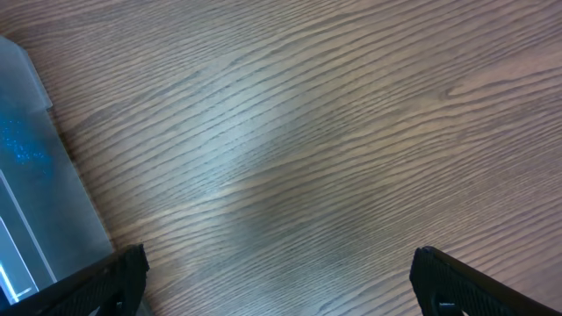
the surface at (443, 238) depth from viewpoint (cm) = 33
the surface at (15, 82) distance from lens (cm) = 25
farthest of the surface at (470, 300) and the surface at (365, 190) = surface at (365, 190)
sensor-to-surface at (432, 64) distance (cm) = 32
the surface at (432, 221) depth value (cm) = 32
